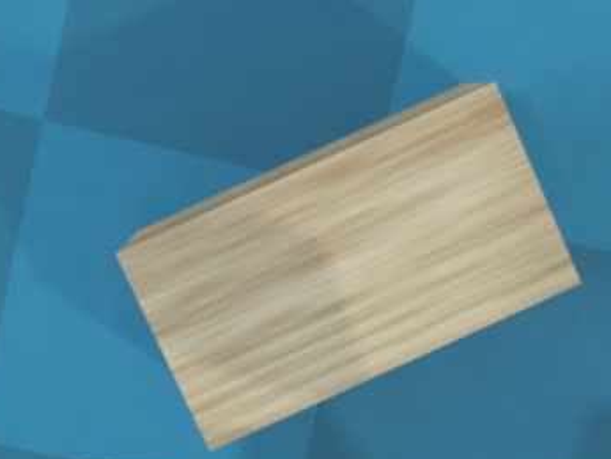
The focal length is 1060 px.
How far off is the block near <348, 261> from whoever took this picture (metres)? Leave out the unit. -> 0.143
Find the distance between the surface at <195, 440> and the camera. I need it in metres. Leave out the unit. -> 0.171
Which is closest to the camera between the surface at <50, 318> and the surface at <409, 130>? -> surface at <409, 130>
